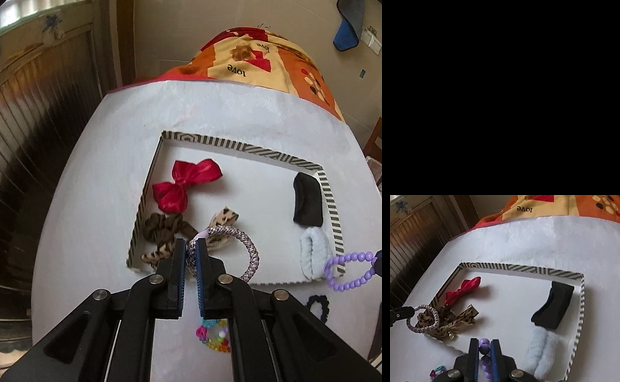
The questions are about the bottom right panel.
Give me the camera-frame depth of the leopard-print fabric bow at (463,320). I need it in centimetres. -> Around 30.9 cm.
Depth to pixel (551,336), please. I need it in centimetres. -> Around 23.0 cm.
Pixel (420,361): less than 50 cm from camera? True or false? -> True.
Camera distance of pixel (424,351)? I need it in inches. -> Around 11.6 in.
